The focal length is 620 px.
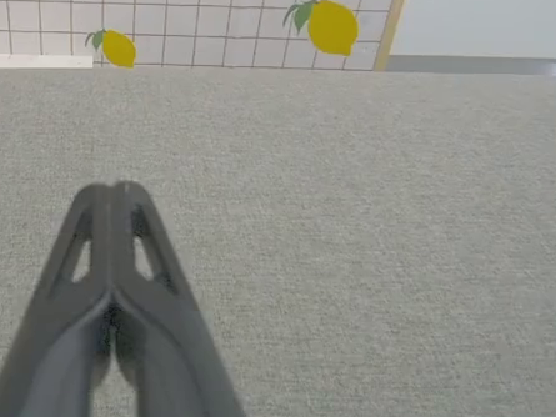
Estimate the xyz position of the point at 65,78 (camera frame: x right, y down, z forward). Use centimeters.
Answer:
(-15.5, -9.8, 43.4)

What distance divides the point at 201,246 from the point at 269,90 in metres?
0.183

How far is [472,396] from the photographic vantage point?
27.1 centimetres

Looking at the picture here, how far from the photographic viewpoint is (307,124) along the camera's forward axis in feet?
1.375

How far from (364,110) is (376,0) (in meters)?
0.631

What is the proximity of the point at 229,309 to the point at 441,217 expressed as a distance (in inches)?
5.29

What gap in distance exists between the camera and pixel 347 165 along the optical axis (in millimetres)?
383

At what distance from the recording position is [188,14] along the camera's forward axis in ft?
3.126

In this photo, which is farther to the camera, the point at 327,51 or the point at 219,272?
the point at 327,51

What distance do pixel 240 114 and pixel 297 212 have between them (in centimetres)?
10.8

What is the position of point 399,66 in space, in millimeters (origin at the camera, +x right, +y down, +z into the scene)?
(226, -277, 1284)

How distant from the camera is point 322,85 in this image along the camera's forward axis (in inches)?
18.54

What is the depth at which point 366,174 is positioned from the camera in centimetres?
37.7

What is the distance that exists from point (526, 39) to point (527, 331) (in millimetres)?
1139

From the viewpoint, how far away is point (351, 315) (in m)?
0.290

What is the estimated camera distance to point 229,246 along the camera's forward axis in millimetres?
309

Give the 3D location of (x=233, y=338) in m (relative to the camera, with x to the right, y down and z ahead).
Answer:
(-0.019, 0.054, 0.266)

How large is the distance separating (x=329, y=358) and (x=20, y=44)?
0.841 meters

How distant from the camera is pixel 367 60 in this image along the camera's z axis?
1077 mm
